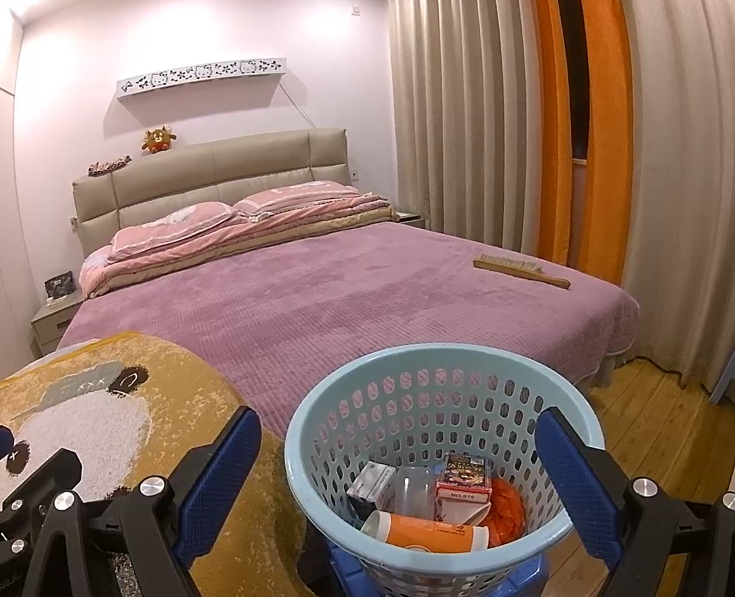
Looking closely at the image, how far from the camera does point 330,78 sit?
233.0cm

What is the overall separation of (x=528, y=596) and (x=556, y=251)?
169.1 centimetres

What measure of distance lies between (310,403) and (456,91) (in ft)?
7.292

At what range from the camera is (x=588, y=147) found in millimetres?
1384

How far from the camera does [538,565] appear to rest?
32.3 cm

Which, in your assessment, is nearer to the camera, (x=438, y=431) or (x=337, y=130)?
(x=438, y=431)

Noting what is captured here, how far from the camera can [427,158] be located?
2341 mm

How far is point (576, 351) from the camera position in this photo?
81.4 centimetres

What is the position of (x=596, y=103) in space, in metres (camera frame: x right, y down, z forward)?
(1.034, -0.942, 1.237)

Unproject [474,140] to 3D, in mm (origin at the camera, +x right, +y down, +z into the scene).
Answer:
(623, -967, 1949)

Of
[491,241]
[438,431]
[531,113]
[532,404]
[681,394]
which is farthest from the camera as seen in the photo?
[491,241]

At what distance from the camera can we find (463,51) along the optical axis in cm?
173.3

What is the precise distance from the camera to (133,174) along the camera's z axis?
1724mm

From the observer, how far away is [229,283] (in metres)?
1.236

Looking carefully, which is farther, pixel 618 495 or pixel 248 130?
pixel 248 130

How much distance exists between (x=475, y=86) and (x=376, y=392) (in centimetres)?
206.4

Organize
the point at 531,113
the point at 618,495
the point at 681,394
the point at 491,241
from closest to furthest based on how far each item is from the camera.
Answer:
the point at 618,495 → the point at 681,394 → the point at 531,113 → the point at 491,241

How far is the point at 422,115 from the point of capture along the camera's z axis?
2.288 m

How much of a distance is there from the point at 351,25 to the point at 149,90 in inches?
62.57

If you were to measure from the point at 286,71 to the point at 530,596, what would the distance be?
2.794m

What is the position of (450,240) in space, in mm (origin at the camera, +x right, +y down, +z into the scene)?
(366, -263, 1554)

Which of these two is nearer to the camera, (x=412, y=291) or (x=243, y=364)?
(x=243, y=364)

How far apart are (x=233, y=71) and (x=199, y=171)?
2.400 ft
